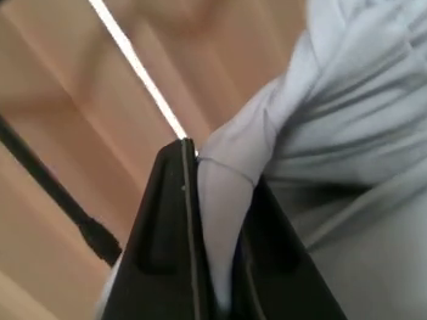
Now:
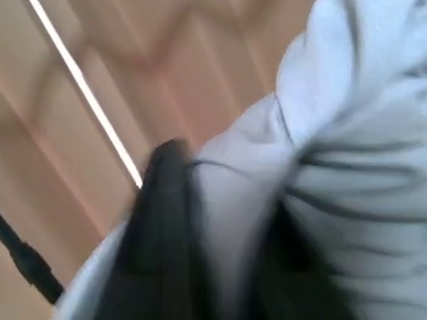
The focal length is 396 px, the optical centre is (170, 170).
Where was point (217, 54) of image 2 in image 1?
[267, 11]
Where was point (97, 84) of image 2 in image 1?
[146, 53]
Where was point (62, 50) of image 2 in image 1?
[110, 23]
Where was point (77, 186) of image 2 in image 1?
[130, 159]
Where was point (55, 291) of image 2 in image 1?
hidden
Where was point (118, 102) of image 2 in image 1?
[168, 71]
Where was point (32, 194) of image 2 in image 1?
[86, 169]
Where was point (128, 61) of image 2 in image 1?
[176, 27]
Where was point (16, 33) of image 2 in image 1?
[63, 7]
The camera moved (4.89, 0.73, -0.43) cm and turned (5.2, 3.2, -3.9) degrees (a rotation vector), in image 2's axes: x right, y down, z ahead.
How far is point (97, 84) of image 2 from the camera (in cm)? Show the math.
In image 1: (146, 53)
Lens distortion: small
With the camera's turn undone = (146, 53) rotated by (-5.2, -3.2, 3.9) degrees = (131, 89)
Parallax in x = 131 - 97 = 34 px
Pixels from centre = 131 - 170 = -39 px
Depth = (focal length × move right - pixels from centre × move ahead) / parallax = (396 × 4.89 - (-39) × (-0.43)) / 34 = (1936.44 - 16.77) / 34 = 1919.67 / 34 = 56.5 cm
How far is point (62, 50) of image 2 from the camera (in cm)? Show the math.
In image 1: (110, 23)
Lens distortion: small
With the camera's turn undone = (110, 23) rotated by (-5.2, -3.2, 3.9) degrees = (98, 57)
Parallax in x = 98 - 62 = 36 px
Pixels from centre = 98 - 170 = -72 px
Depth = (focal length × move right - pixels from centre × move ahead) / parallax = (396 × 4.89 - (-72) × (-0.43)) / 36 = (1936.44 - 30.96) / 36 = 1905.48 / 36 = 52.9 cm
